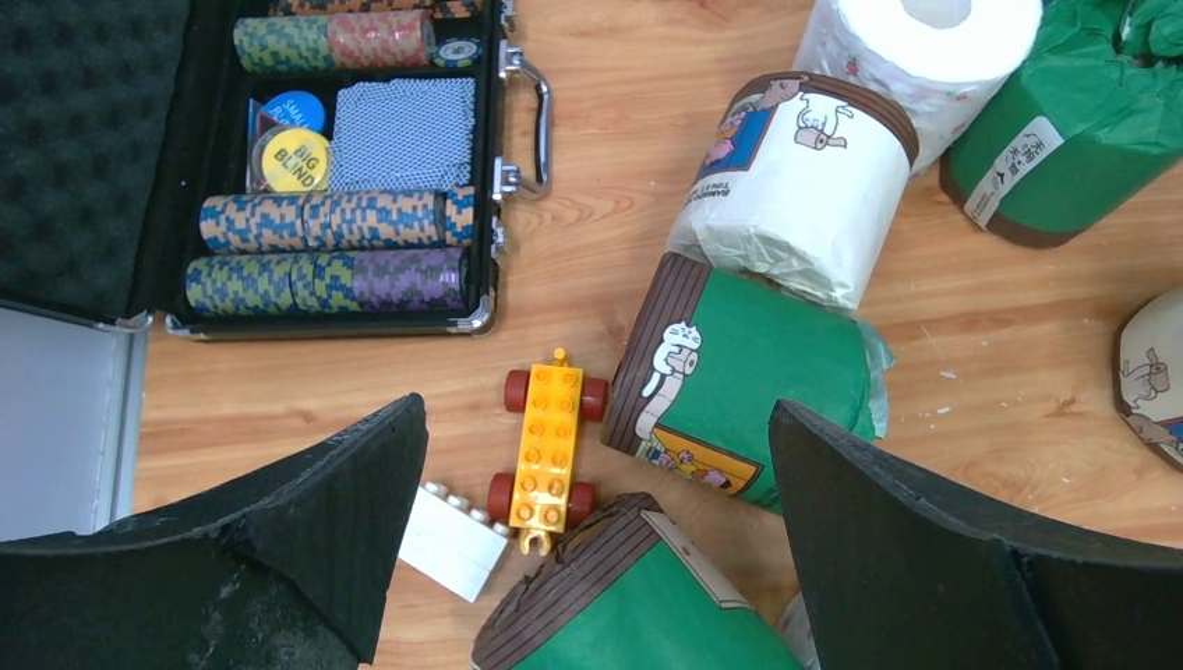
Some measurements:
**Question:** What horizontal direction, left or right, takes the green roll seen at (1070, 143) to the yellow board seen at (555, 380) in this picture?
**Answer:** left

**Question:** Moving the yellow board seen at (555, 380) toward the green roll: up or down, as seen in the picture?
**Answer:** up

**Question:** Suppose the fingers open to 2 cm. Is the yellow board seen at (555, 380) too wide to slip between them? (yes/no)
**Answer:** Yes

